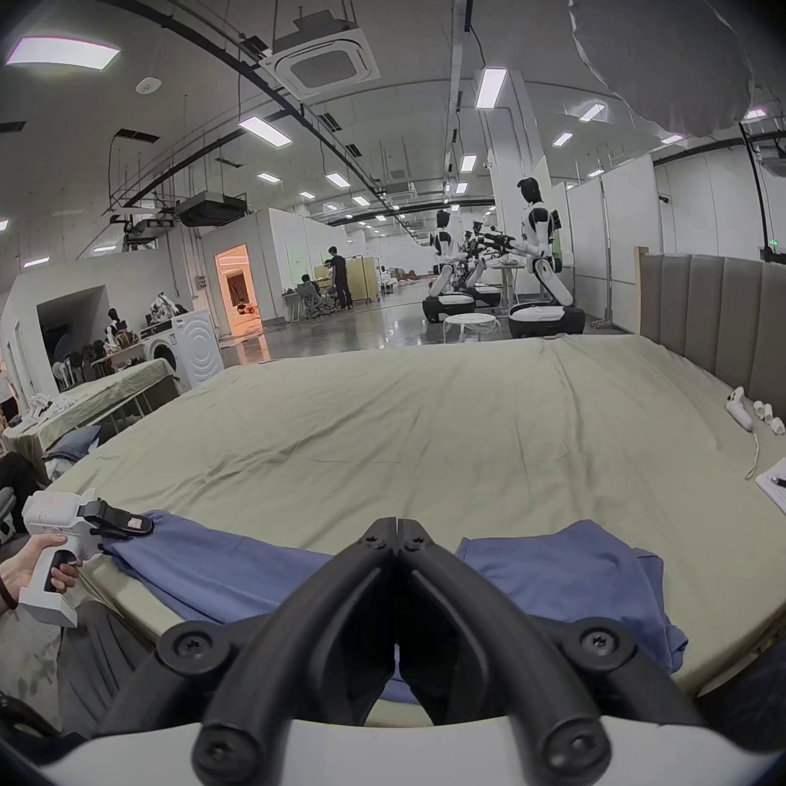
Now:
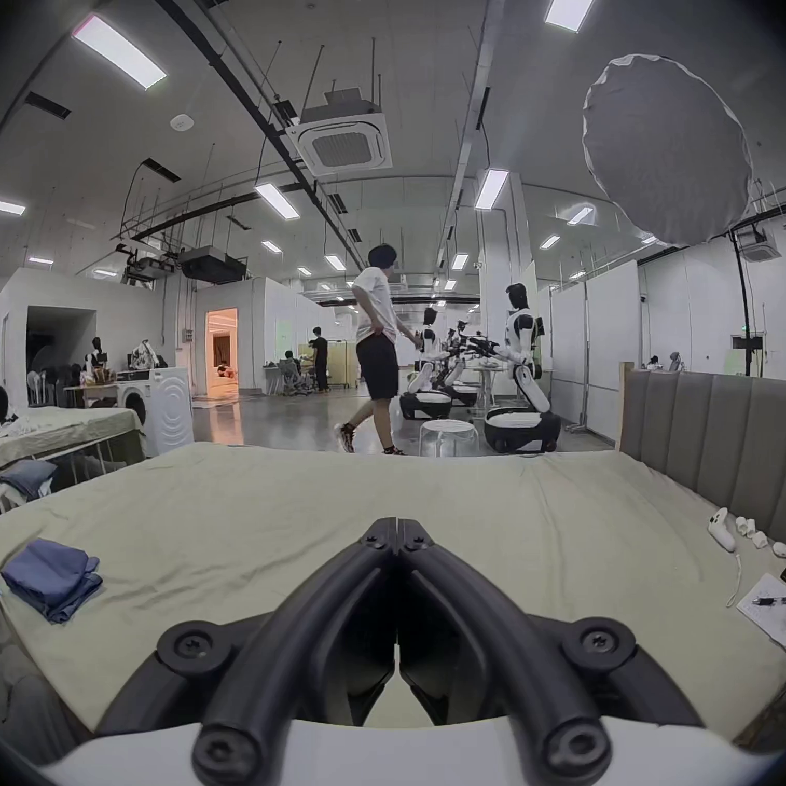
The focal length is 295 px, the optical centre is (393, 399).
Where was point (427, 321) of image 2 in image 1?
[441, 224]
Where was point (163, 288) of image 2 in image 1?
[166, 243]
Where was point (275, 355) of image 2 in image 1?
[292, 282]
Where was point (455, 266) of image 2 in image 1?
[464, 169]
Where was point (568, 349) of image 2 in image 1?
[589, 244]
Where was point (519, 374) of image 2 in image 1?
[539, 268]
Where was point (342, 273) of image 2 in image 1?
[347, 190]
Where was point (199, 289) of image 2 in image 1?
[203, 235]
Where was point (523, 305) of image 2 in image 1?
[537, 199]
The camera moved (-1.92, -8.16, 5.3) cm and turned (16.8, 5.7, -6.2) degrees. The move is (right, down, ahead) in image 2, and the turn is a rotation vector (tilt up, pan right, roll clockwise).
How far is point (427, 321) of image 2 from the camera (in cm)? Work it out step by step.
Same point in image 1: (441, 224)
Lens distortion: too large to triangulate
Estimated depth ~ 409.8 cm
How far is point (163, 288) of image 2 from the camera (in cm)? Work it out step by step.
Same point in image 1: (166, 243)
Lens distortion: too large to triangulate
Estimated depth ~ 600.7 cm
